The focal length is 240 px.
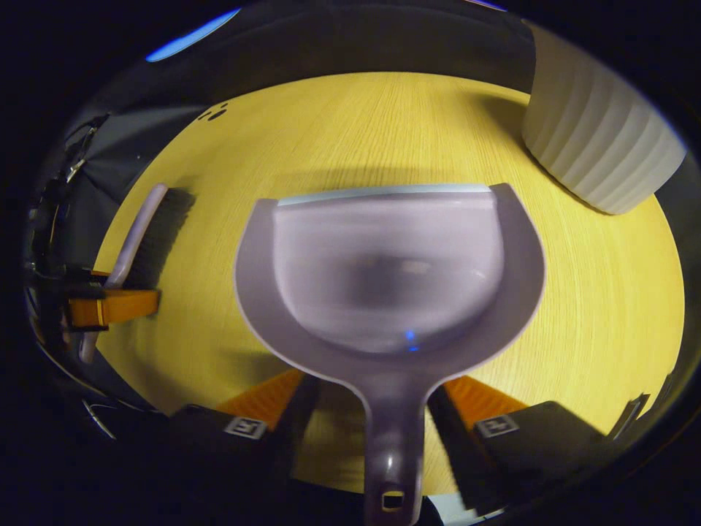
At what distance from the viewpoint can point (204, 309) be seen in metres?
0.188

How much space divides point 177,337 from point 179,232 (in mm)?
137

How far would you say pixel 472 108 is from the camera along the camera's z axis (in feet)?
0.702

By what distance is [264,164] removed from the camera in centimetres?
23.1

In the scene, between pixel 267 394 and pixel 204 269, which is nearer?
pixel 267 394

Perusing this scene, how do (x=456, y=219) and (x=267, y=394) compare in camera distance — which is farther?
(x=456, y=219)

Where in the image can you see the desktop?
(594, 292)

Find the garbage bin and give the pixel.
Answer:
[594,153]

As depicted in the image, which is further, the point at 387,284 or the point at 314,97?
the point at 314,97

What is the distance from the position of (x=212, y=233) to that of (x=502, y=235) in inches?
10.45

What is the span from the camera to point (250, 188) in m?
0.224

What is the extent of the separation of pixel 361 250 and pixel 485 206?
9.8 centimetres

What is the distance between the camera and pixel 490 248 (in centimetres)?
14.1

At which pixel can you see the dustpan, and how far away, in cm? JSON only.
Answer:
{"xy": [388, 270], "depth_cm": 15.2}

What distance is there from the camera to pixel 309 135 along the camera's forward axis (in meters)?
0.234

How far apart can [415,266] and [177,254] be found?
0.841 feet

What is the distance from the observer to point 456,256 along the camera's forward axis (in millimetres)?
146

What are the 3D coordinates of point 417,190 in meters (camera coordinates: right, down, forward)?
(0.046, -0.058, 0.150)

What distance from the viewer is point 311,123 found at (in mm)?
241

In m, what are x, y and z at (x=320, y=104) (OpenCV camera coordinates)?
(-0.048, -0.252, 0.254)
